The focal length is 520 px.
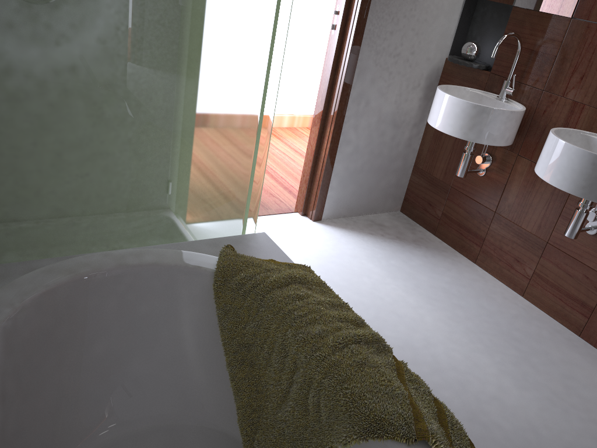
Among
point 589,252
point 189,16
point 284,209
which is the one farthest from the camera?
point 284,209

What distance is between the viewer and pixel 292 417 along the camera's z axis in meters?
1.22

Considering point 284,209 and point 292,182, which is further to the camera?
point 292,182

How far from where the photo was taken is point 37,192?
4.31 ft

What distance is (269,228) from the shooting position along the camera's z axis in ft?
9.03

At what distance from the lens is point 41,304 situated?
48.2 inches

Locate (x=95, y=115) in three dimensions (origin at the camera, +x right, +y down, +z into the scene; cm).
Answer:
(-51, -27, 130)

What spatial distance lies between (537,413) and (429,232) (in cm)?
136

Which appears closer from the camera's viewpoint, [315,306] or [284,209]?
[315,306]

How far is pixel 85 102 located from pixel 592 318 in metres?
2.22

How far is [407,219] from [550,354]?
1210 millimetres

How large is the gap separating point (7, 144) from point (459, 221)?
2.30 meters

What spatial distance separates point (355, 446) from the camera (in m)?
1.10

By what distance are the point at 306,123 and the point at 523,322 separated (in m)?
2.68

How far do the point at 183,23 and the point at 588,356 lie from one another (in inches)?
82.9

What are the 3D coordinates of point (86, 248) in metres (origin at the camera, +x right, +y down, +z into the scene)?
(-0.60, 0.07, 1.46)

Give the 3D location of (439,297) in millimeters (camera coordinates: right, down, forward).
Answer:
(667, 346, 2448)

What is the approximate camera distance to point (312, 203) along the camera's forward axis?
2897 millimetres

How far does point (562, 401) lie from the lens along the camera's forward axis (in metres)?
1.95

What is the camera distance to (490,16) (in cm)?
272

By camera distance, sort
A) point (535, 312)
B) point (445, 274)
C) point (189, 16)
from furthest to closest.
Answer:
point (445, 274) > point (535, 312) > point (189, 16)

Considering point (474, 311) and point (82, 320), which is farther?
point (474, 311)

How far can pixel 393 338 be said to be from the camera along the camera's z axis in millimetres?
2104
